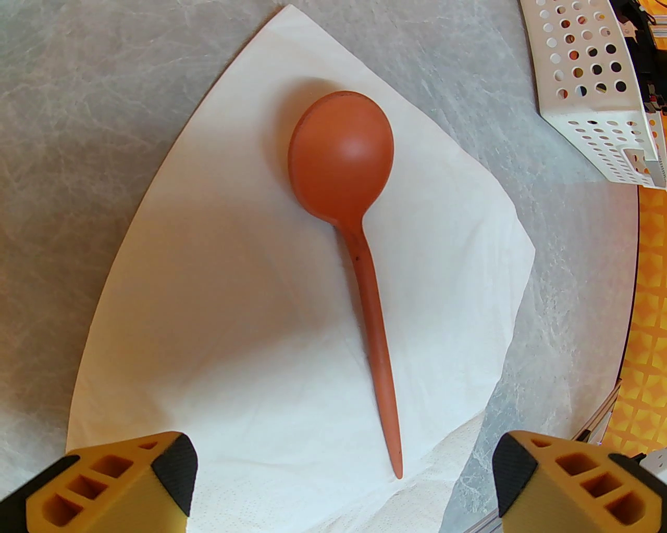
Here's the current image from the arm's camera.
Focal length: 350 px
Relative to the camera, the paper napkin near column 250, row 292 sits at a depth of 0.11 m.
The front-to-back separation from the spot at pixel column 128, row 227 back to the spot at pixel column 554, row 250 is 0.13 m.
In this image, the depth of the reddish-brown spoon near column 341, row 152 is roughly 0.10 m.
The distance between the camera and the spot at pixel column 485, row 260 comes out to 0.17 m.
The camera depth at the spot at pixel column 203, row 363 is 0.10 m.
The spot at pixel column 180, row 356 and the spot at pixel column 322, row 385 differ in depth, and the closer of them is the spot at pixel column 180, row 356.
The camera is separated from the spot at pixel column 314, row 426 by 0.13 m.
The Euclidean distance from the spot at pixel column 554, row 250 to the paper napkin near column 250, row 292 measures 0.21 m.
